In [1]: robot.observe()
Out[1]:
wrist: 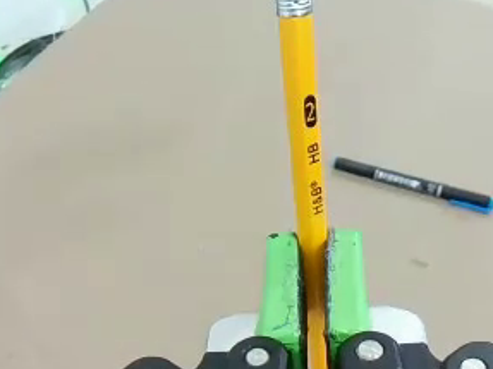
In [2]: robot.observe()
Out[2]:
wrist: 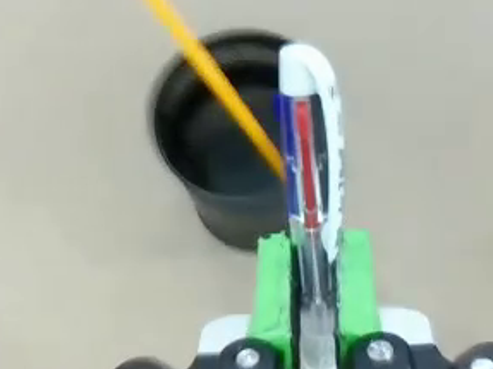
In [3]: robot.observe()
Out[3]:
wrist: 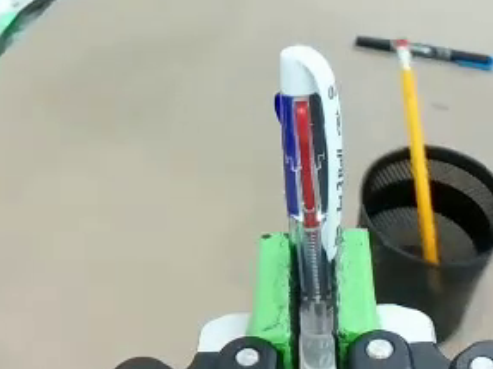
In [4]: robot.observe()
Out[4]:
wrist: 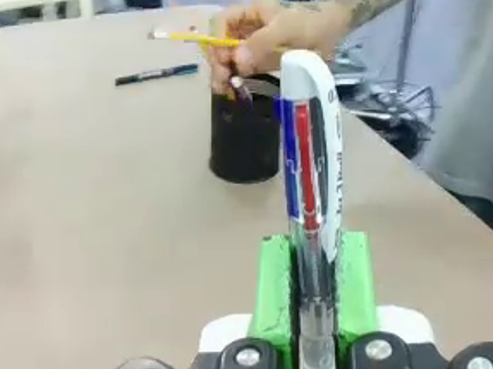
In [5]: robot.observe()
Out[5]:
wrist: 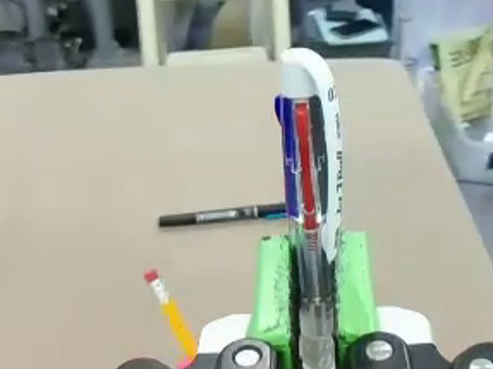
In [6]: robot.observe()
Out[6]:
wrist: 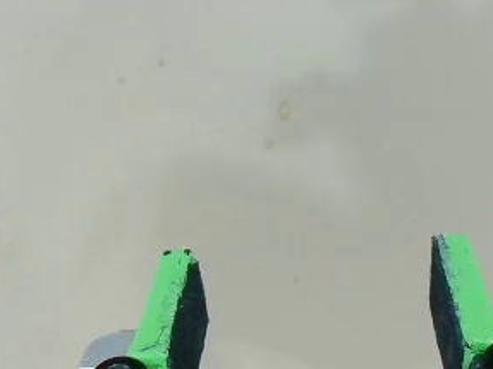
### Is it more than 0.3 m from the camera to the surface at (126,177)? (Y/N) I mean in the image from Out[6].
Y

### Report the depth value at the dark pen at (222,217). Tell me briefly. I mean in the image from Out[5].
Approximately 0.542 m.

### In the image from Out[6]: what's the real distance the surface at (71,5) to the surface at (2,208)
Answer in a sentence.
That's roughly 0.147 m.

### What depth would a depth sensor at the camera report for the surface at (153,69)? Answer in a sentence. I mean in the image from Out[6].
It's roughly 0.361 m from the lens.

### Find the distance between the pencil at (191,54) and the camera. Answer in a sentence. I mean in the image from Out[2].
The depth is 0.274 m.

